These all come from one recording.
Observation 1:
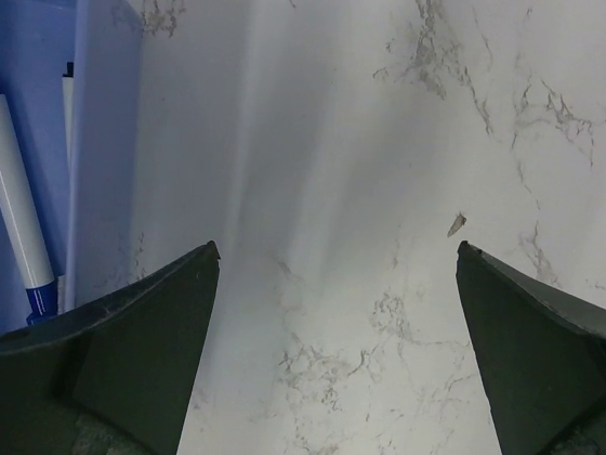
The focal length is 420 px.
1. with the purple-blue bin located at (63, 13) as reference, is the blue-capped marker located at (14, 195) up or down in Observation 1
Down.
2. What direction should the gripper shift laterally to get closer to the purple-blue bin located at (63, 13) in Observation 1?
Left.
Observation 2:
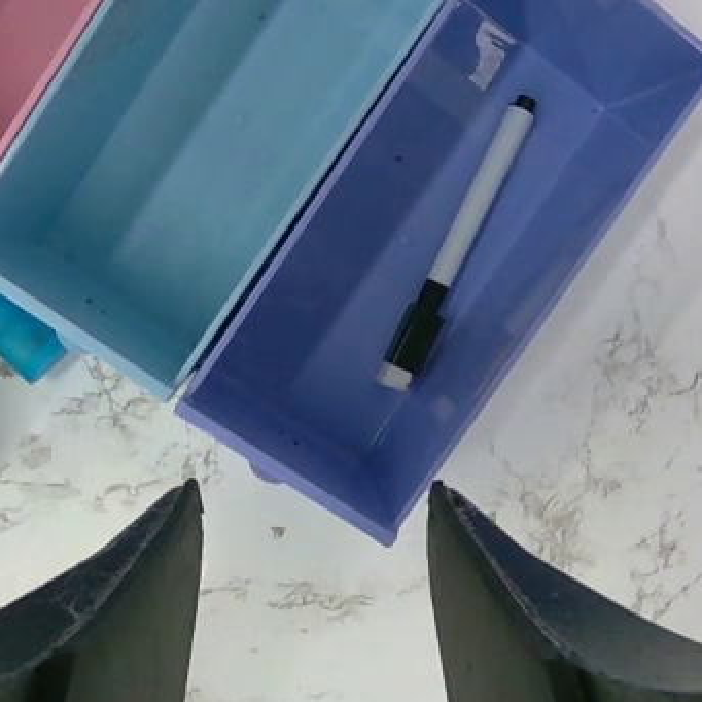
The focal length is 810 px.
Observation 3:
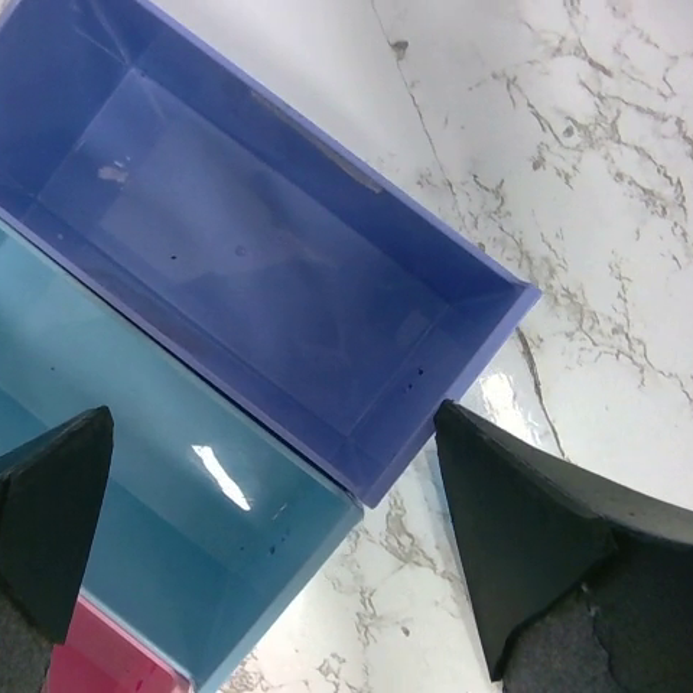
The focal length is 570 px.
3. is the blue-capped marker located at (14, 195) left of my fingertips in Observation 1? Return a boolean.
True
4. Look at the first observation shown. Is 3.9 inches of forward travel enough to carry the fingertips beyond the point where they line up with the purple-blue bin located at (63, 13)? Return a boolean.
True
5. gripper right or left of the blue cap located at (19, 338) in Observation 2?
Right.
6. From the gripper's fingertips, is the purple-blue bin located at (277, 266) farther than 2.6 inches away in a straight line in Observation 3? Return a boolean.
True
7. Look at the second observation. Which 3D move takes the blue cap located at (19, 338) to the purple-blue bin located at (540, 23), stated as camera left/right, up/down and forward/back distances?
7.0 inches right, 4.0 inches up, 0.7 inches back.
